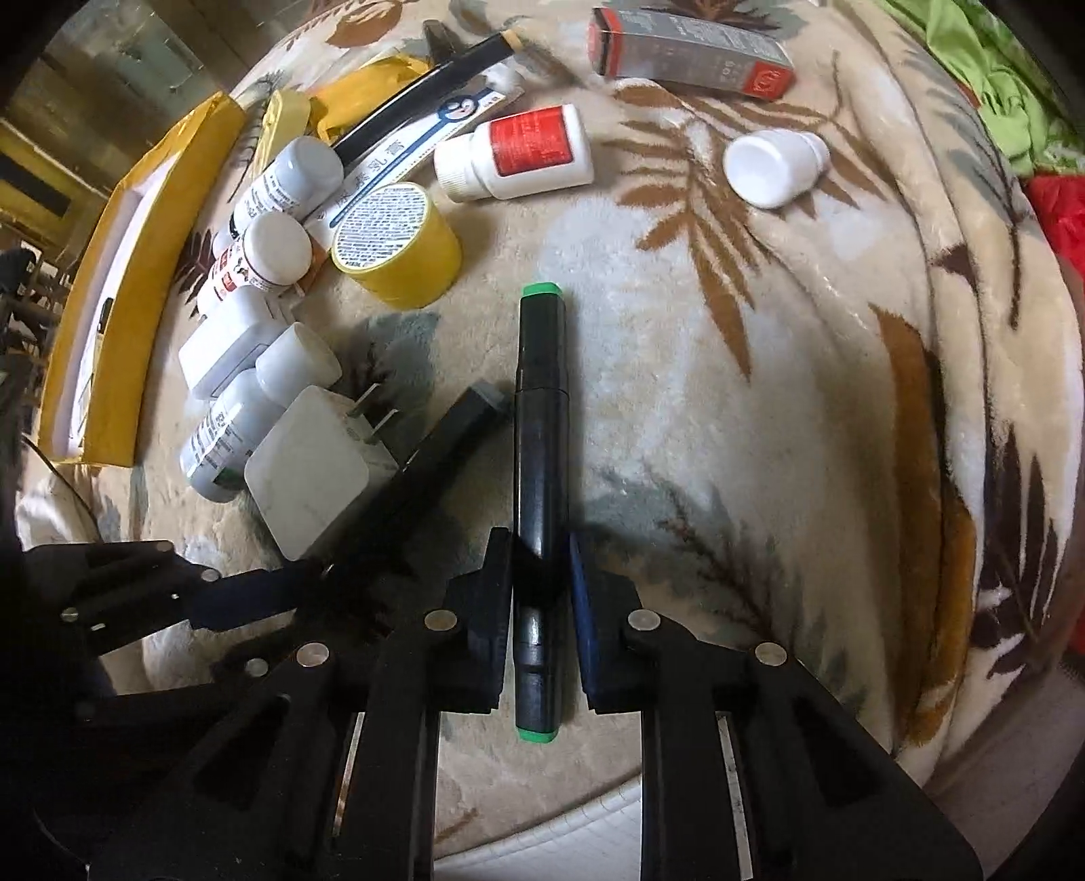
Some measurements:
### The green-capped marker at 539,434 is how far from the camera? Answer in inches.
I'd estimate 4.6 in.

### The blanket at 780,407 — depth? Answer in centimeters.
The blanket at 780,407 sits about 11.7 cm away.

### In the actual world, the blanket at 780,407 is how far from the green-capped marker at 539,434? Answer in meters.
My estimate is 0.077 m.

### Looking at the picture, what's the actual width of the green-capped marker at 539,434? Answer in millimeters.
Around 16 mm across.

